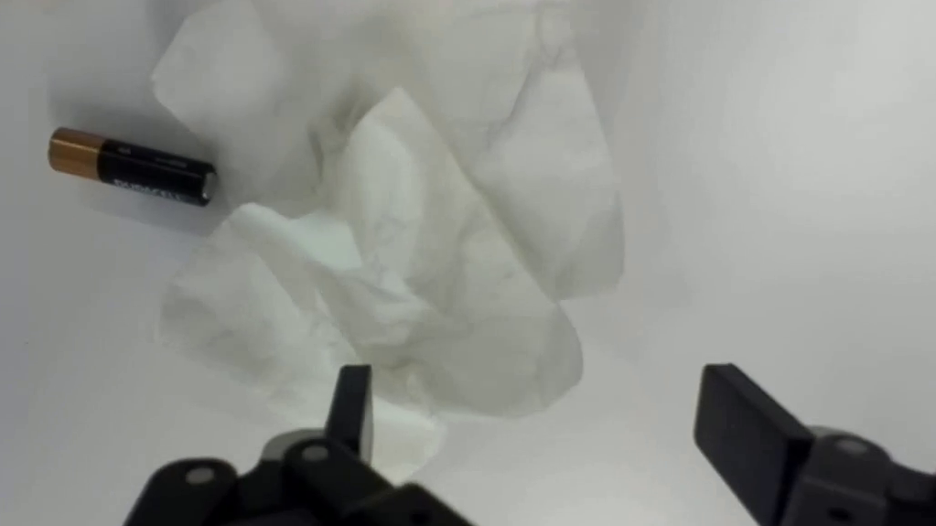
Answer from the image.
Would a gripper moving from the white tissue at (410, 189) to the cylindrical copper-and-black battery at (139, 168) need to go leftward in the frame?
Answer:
yes
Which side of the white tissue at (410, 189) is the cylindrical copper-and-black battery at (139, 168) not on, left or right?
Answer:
right
